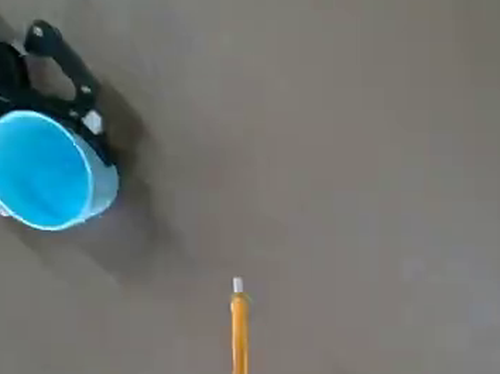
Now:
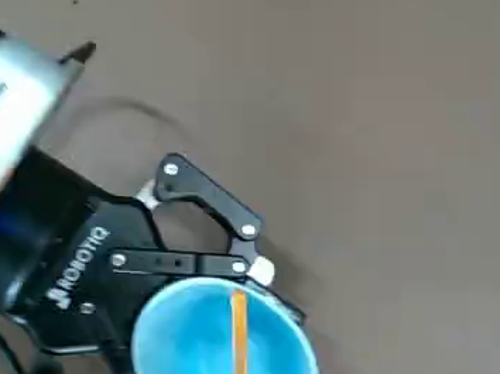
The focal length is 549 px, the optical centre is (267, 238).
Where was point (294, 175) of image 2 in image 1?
[162, 60]
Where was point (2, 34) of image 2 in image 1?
out of view
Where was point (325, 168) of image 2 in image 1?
[186, 61]
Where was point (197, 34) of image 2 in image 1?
out of view
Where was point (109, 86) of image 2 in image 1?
out of view
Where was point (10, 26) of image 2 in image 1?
out of view
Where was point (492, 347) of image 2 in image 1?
[265, 225]
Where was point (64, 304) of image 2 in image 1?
out of view
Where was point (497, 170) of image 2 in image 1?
[314, 97]
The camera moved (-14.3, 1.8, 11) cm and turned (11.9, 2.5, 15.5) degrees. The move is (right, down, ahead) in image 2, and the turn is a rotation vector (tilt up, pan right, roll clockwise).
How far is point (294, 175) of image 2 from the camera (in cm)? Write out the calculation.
In image 1: (162, 60)
Lens distortion: small
Corrected for the turn = (162, 60) rotated by (-11.9, -2.5, -15.5) degrees = (114, 213)
Shift in x = 114 - 294 = -180 px
Pixels from centre = 114 - 267 = -153 px
Depth = (focal length · move right - pixels from centre · move ahead) / shift = (549 · (-14.3) - (-153) · 11) / (-180) = (-7850.7 - (-1683)) / (-180) = -6167.7 / (-180) = 34.3 cm
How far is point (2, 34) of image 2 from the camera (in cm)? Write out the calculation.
In image 1: out of view, so can't triangulate
Depth by eye ≈ 17.4 cm
